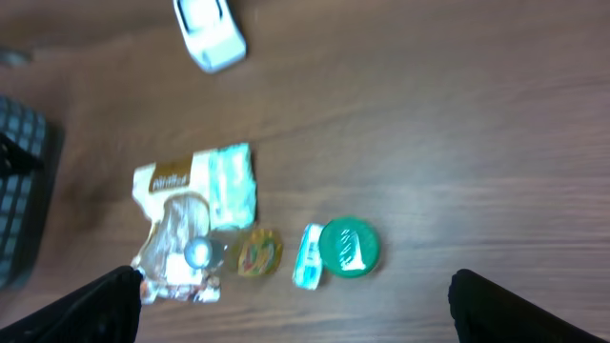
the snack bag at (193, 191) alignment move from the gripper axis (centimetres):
left by 17; down by 16
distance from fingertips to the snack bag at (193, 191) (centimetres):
42
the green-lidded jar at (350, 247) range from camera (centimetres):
33
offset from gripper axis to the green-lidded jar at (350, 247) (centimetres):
right by 5; down by 14
